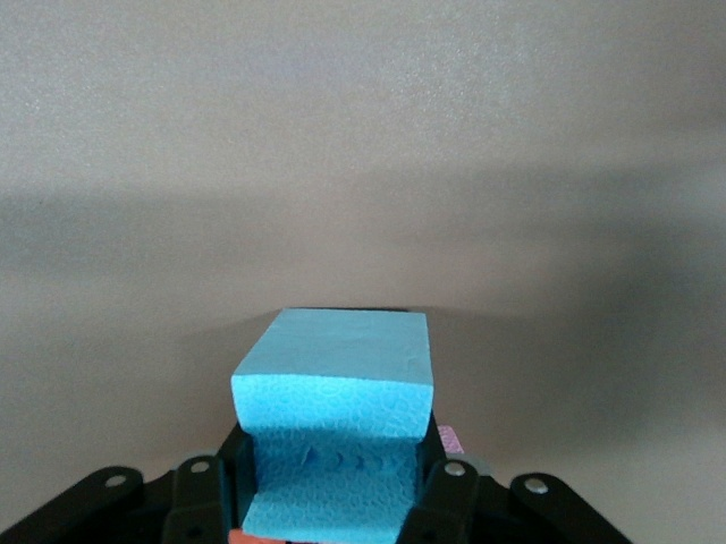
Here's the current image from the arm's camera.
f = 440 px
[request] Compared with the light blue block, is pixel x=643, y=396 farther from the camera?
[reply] Yes
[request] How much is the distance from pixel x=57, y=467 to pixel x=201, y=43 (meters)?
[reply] 0.19 m
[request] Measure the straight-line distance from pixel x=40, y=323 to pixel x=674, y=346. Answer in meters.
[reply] 0.29 m
